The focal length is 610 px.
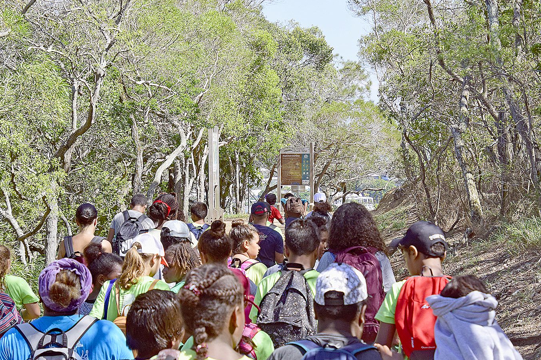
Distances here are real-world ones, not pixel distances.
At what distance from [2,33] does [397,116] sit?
9.14 metres

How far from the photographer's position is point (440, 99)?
13.3 meters

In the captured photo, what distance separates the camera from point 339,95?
126 feet

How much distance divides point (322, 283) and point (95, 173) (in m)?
17.1

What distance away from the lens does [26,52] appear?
13.1 metres

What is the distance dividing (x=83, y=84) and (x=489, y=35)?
36.1 feet

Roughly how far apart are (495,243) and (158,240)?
296 inches

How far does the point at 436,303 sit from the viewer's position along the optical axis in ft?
7.92

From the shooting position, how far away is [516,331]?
620 centimetres

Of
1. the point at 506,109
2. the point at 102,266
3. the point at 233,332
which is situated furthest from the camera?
the point at 506,109

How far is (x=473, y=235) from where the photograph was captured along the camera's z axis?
11.7m

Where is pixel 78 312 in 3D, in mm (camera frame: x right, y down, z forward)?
(-989, 688, 3203)

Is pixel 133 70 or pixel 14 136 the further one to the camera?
pixel 133 70

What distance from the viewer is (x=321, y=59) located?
129ft

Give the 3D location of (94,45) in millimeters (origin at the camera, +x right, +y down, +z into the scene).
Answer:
(-4337, -3330, 15093)

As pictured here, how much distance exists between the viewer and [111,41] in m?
14.7

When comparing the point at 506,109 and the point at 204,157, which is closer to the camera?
the point at 506,109

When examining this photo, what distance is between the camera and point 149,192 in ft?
61.0

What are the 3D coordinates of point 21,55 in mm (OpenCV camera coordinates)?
(-5286, -2660, 13089)

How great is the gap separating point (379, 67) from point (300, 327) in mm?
14791

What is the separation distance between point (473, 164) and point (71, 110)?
31.7 feet

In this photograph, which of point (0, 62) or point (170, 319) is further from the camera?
point (0, 62)

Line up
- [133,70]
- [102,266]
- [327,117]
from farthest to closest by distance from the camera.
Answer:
[327,117] → [133,70] → [102,266]
